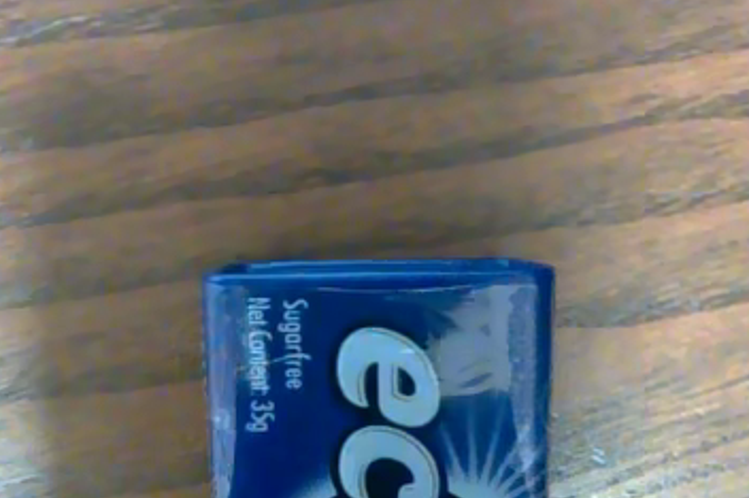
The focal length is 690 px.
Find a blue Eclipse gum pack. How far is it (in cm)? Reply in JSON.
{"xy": [379, 358], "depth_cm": 7.5}
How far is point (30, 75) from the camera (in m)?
0.087
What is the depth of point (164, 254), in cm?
9.2
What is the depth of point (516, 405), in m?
0.076
